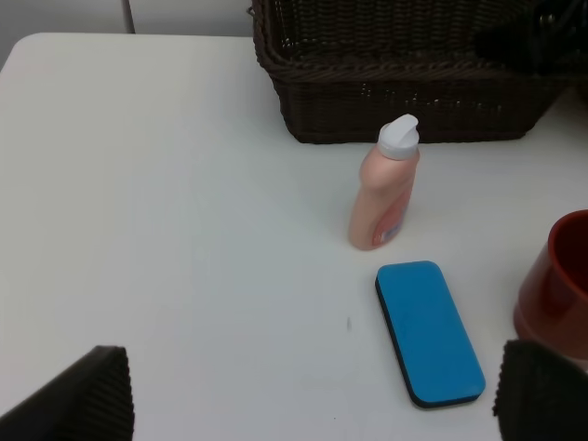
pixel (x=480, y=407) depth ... 0.383m
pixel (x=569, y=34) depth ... 0.446m
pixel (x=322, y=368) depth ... 0.396m
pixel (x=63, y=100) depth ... 0.565m
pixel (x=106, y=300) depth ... 0.423m
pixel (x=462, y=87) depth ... 0.481m
